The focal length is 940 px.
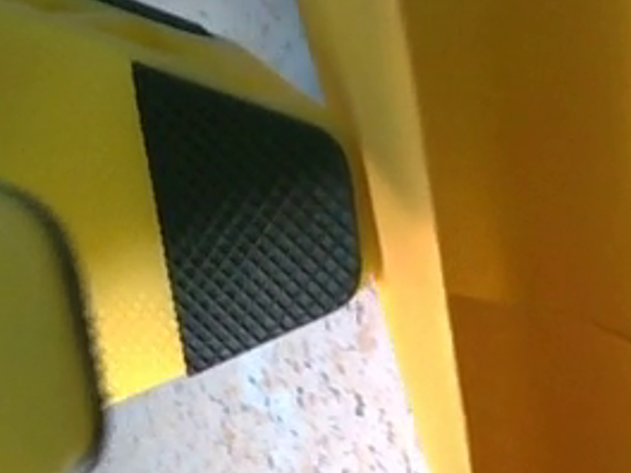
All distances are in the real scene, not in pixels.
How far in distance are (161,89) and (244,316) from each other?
0.022 m

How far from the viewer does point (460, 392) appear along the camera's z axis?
87mm

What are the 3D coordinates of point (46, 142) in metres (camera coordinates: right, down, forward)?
(-0.025, -0.008, 0.096)

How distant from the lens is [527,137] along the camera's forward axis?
84mm

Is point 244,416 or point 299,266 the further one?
point 244,416

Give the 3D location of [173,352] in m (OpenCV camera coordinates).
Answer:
(-0.014, 0.012, 0.095)

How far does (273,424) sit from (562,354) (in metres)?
0.106

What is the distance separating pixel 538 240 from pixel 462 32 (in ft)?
0.065

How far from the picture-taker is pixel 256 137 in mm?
88

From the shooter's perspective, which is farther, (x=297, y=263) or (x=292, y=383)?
(x=292, y=383)

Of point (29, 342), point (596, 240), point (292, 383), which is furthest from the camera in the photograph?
point (292, 383)

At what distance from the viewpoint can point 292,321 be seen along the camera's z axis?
0.091m

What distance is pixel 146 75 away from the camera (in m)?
0.090

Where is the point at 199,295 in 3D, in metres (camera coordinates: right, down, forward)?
(-0.011, 0.006, 0.093)

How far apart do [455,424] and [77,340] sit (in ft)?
0.167

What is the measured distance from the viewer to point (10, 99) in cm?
9.7

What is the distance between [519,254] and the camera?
8.5cm

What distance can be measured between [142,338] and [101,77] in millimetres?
24

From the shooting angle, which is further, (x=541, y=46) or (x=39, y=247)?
(x=541, y=46)

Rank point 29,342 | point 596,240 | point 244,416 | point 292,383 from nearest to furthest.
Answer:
point 29,342
point 596,240
point 292,383
point 244,416

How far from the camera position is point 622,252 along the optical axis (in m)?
0.078

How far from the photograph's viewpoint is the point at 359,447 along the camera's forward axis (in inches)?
5.77
